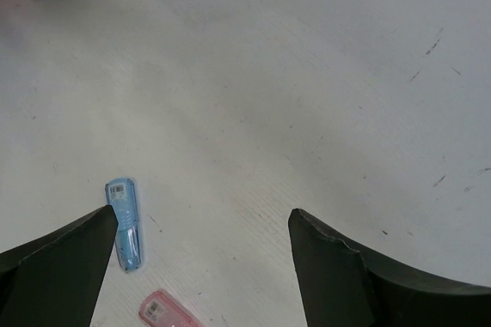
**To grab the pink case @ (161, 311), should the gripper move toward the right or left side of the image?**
Left

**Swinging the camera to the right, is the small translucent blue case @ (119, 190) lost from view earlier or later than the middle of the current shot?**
Earlier

